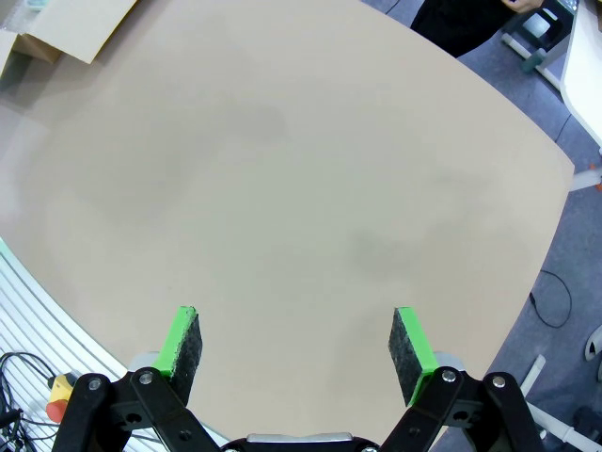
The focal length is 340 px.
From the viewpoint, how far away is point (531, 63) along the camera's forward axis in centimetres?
120.1

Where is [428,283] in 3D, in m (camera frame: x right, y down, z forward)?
(0.153, 0.062, 0.389)

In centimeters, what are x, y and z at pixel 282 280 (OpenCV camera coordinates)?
(-2.2, 5.4, 38.5)

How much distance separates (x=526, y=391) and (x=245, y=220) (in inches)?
58.27

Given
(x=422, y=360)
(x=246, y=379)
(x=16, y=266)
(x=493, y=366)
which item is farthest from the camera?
(x=493, y=366)

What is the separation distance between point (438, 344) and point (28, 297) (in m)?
0.721

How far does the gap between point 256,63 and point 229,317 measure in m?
0.321

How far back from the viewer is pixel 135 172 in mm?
390

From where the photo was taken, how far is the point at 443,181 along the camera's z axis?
1.310ft

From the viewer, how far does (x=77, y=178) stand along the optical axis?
388 millimetres

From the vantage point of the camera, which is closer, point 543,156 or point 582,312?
point 543,156

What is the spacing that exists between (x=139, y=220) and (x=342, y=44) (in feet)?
1.149

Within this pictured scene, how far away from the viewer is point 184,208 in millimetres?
388

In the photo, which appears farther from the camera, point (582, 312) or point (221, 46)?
point (582, 312)

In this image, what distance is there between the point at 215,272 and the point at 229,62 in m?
0.271

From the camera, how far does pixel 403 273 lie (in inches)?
15.31

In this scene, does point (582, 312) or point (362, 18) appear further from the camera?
point (582, 312)

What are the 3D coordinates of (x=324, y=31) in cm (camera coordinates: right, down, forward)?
(3.2, -27.6, 41.1)

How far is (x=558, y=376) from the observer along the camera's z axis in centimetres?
118.4

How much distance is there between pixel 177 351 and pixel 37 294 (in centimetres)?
62.9

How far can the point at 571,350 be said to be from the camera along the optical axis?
3.918 ft

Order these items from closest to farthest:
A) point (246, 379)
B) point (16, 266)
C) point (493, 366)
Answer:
point (246, 379) → point (16, 266) → point (493, 366)

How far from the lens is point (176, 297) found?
380mm
